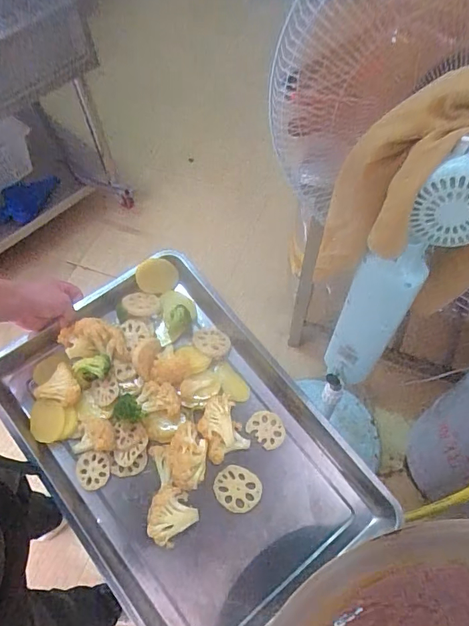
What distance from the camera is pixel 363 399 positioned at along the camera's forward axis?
1270 mm

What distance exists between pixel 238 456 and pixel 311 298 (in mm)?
650

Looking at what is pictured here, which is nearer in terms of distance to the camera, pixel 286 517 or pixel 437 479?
pixel 286 517

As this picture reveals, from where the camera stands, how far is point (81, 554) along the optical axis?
1.151 m

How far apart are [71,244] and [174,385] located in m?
0.997

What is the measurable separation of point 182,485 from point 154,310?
0.281m

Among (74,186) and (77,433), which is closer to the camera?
(77,433)

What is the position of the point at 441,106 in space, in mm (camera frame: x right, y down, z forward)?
(194, -192, 441)

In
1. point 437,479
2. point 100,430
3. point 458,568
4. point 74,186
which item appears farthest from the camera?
point 74,186

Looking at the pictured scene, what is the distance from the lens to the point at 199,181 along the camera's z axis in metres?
1.318

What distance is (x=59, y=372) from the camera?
0.668 metres

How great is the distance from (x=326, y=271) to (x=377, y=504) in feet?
2.070

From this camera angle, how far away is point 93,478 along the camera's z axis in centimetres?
63.2

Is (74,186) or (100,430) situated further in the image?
(74,186)

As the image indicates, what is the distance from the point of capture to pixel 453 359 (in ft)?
3.720

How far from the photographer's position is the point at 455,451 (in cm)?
90.2

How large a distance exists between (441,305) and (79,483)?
0.919 m

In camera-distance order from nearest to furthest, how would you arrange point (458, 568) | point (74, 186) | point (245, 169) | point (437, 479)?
1. point (458, 568)
2. point (437, 479)
3. point (245, 169)
4. point (74, 186)

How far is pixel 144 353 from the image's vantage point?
2.162 feet

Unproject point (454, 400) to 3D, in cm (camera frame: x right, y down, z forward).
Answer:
(44.4, 17.9, 90.5)

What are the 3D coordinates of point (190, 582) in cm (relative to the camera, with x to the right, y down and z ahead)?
(-6.4, 39.0, 60.9)

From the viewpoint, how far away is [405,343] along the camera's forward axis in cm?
117.9

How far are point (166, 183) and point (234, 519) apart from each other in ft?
3.375
